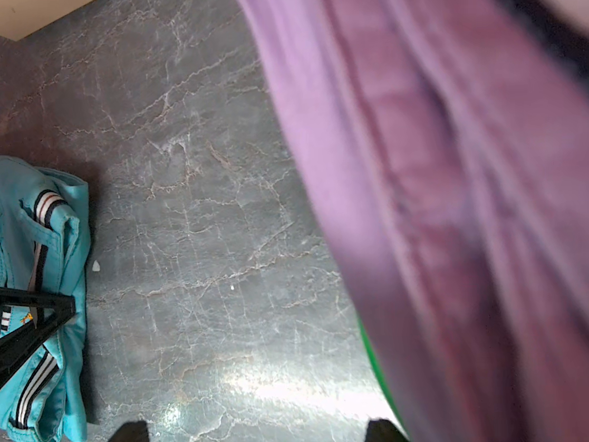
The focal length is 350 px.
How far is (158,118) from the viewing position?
24.4cm

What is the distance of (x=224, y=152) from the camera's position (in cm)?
22.6

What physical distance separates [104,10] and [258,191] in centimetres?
18.2

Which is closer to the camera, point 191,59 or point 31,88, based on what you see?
point 191,59

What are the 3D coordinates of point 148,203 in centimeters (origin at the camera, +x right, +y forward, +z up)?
(-10.7, 24.8, 1.1)

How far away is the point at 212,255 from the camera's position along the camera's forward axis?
0.755 feet

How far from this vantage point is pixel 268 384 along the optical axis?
0.712 feet

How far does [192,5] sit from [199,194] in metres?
0.115

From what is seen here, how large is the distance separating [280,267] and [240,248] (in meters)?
0.029

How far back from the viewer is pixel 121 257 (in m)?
0.258

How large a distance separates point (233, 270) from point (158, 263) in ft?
0.206

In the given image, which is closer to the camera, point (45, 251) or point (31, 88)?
point (45, 251)

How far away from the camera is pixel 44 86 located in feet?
0.938

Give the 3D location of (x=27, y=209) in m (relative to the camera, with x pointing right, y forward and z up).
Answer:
(-0.201, 0.244, 0.008)

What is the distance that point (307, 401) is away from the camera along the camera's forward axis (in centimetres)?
20.8

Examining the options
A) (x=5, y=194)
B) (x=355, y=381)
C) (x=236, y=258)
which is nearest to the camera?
(x=355, y=381)

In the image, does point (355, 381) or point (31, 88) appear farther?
point (31, 88)

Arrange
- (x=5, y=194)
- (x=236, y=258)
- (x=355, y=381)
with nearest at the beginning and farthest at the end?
(x=355, y=381) → (x=236, y=258) → (x=5, y=194)

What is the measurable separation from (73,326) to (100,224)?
0.080 meters

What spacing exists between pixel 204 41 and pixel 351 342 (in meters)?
0.195

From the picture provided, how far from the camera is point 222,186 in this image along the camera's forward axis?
227 millimetres

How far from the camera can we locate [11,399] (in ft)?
0.773

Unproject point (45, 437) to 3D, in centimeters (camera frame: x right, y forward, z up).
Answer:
(-19.7, 24.9, -16.0)
